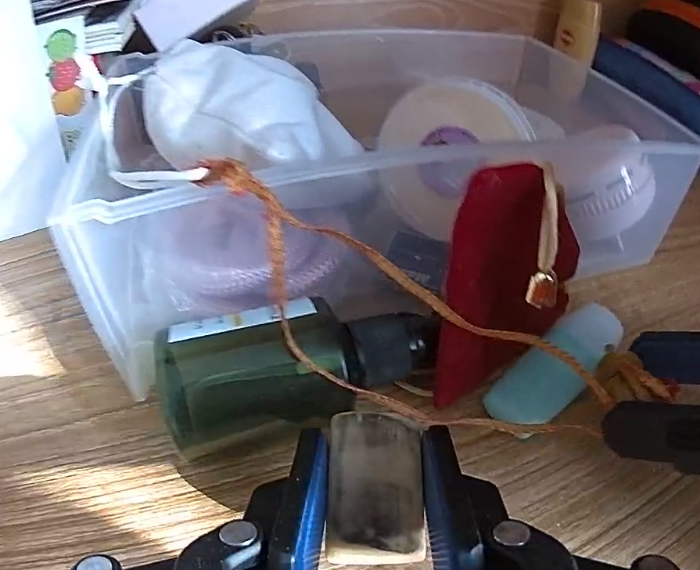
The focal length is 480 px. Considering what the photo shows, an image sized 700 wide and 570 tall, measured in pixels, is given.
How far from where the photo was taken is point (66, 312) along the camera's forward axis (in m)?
0.187

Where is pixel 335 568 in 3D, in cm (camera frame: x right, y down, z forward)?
(-0.5, 7.8, 11.7)

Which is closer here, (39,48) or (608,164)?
(608,164)

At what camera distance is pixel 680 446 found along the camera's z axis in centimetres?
10.0

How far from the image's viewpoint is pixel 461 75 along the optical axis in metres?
0.284

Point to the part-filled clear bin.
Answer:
[651, 222]

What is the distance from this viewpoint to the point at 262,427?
0.407 feet

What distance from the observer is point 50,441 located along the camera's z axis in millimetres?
141

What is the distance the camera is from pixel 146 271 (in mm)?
127

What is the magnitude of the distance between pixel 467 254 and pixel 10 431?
172 millimetres

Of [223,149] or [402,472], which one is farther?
[223,149]

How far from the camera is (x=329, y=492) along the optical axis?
106 mm

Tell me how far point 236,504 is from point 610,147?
17.3 cm

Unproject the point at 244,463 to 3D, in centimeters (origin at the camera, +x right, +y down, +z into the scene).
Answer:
(-3.4, 5.5, 14.0)

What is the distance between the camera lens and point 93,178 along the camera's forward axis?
5.05 inches

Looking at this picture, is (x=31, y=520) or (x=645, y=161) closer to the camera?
(x=31, y=520)

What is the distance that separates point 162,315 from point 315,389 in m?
0.054

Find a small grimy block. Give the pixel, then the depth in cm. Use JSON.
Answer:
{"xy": [375, 481], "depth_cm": 10.8}

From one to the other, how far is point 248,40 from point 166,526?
0.230 meters
